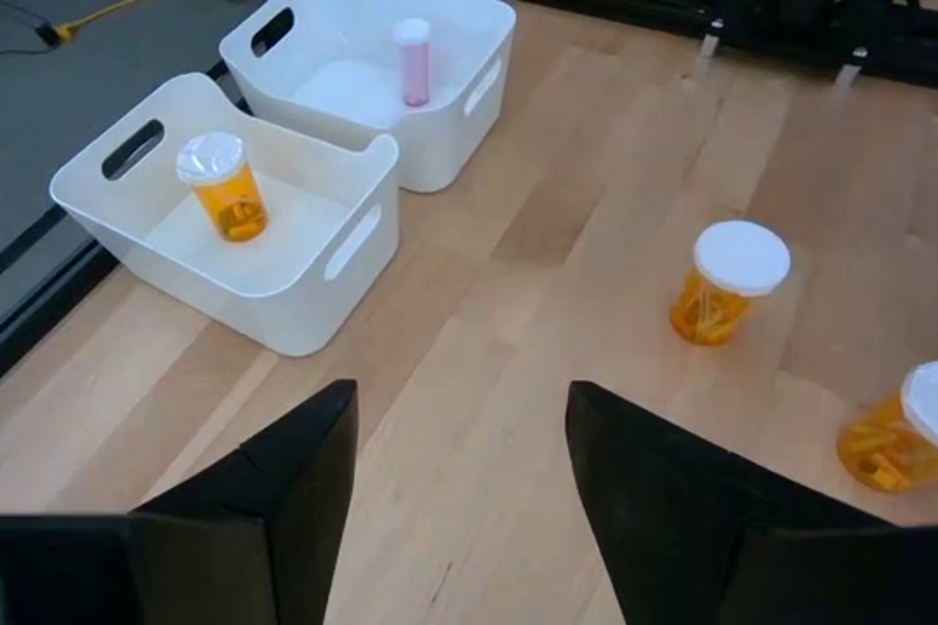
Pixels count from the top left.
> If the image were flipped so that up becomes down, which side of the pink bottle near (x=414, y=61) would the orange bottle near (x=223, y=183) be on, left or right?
left
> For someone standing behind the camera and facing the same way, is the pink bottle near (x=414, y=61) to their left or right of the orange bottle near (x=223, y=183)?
right
